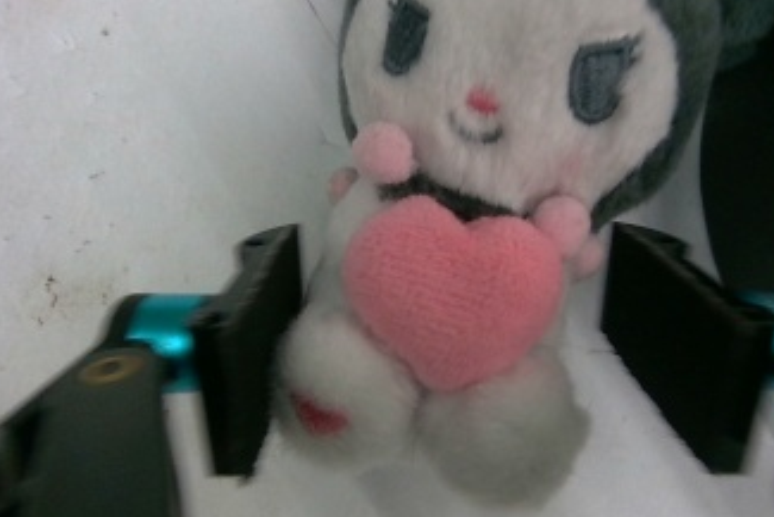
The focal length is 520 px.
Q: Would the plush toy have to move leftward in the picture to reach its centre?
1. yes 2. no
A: 1. yes
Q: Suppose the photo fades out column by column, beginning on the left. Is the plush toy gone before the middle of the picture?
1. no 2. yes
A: 1. no
